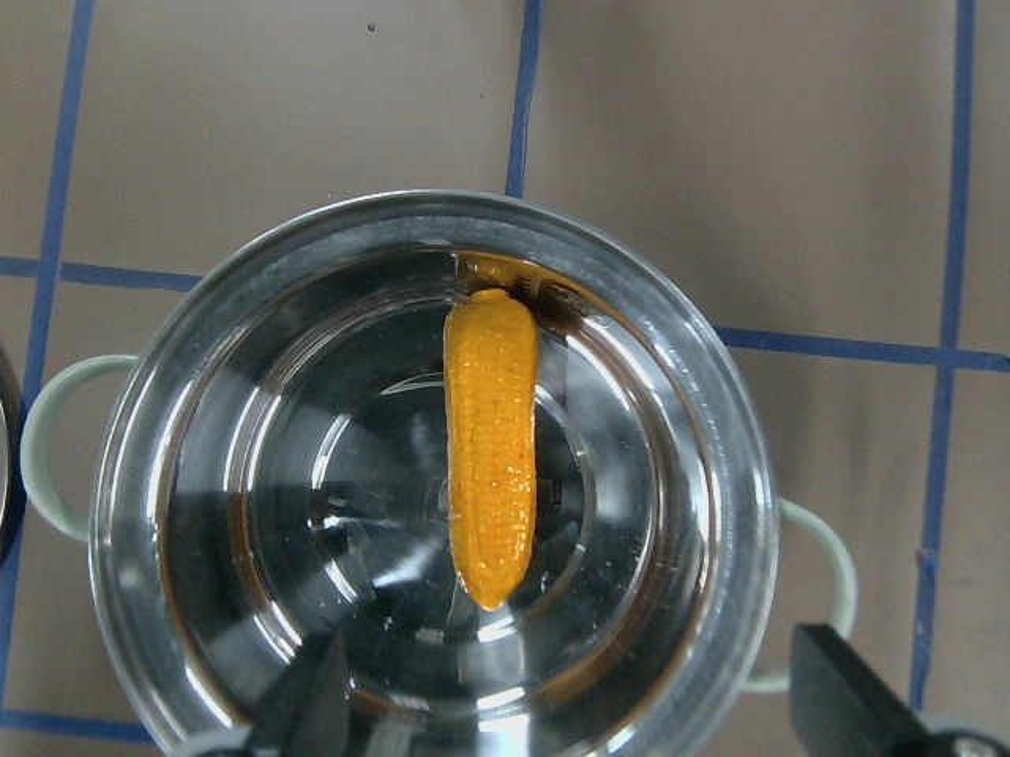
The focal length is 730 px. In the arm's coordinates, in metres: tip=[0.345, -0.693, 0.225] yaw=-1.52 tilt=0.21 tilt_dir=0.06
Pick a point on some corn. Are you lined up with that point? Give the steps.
Corn: at (490, 327)
Going straight down, the gripper lands at: (536, 546)
Offset right in the picture ≈ -0.019 m
Offset up in the picture ≈ 0.094 m
Picture right, in the arm's axes = (cos(yaw), sin(yaw)) = (cos(-1.52), sin(-1.52)) = (0.051, -0.999)
Picture up, in the arm's axes = (-sin(yaw), cos(yaw)) = (0.999, 0.051)
Move = offset right × picture right + offset up × picture up = -0.019 × (0.051, -0.999) + 0.094 × (0.999, 0.051) = (0.093, 0.024) m
Target = tip + move = (0.345, -0.693) + (0.093, 0.024) = (0.438, -0.669) m
Length of the move = √(0.093² + 0.024²) = 0.096 m
Lined up (within 0.02 m)? 0.096 ≥ 0.02, so no
